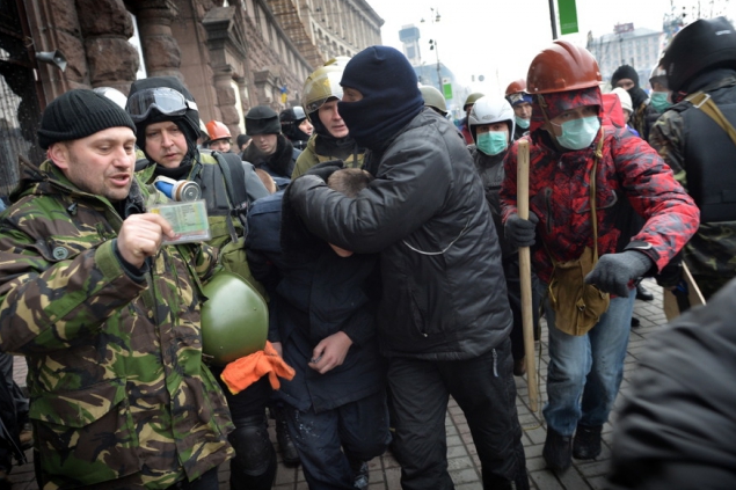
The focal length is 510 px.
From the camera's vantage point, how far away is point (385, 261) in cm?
208

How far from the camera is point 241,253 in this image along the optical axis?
8.17 feet

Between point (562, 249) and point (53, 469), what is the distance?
2389mm

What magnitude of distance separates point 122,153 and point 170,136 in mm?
903

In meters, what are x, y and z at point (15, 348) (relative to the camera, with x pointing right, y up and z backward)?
(-0.97, -0.28, -1.39)

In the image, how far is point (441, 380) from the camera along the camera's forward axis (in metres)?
2.23

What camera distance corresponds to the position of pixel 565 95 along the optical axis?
255 cm

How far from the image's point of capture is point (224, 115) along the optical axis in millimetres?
11807

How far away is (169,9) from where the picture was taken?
28.6ft

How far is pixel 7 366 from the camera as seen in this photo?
3.63 metres

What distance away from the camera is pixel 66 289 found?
4.58 feet

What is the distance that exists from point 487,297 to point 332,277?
2.23ft

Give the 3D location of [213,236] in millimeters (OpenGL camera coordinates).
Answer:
(-804, 42, -2665)

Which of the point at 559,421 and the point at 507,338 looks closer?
the point at 507,338

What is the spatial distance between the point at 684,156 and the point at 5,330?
2.84 meters

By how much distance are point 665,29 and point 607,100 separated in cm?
5013

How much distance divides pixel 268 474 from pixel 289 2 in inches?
1252

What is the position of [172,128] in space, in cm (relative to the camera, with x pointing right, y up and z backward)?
(-100, 60, -261)

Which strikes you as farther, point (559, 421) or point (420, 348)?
point (559, 421)

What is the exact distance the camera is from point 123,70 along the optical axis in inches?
251

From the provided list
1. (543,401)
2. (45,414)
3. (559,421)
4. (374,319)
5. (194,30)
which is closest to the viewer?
(45,414)

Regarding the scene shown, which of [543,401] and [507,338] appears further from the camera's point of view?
[543,401]

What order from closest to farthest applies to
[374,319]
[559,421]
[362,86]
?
[362,86], [374,319], [559,421]
